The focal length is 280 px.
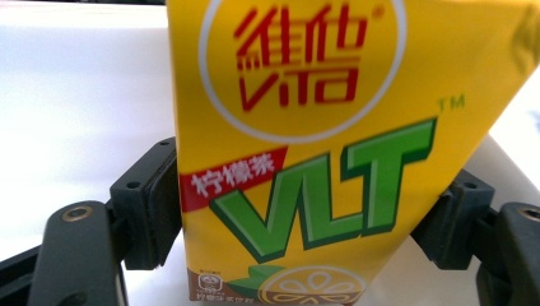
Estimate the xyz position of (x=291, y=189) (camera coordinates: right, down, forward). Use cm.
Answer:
(0.5, 0.9, 6.8)

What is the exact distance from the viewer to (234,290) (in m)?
0.093

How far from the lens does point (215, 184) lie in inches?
2.65

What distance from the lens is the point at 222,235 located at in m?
0.078

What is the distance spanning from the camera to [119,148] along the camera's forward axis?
0.118 metres

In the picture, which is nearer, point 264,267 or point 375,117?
point 375,117

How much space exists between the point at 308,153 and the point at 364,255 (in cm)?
4.3

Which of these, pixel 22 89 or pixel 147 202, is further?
pixel 22 89

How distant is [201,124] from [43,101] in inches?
2.98

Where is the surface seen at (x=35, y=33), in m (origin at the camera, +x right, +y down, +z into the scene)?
(-0.067, -0.034, 0.078)

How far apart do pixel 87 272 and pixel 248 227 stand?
3.8 cm

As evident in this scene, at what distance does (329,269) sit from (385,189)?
0.115 feet

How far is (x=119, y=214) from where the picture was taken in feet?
0.229

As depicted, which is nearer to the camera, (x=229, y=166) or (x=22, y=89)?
(x=229, y=166)

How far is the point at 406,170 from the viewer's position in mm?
65

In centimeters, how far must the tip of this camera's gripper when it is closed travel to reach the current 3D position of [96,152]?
8.4

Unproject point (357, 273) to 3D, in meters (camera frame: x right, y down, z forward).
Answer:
(0.028, 0.039, 0.089)

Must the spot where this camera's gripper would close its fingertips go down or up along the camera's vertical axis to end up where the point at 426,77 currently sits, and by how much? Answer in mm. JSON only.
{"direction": "up", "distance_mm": 22}

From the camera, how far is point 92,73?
92 mm

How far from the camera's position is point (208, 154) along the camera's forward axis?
0.062 m

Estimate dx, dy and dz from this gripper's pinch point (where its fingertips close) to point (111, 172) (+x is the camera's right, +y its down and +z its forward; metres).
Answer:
(-0.079, 0.001, 0.006)

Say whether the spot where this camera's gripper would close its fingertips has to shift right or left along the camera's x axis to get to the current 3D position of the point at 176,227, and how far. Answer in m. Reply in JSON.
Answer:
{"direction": "left", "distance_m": 0.037}

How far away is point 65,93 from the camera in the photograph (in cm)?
9.5

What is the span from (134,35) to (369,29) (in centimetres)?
7.3

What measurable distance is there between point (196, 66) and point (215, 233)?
47mm
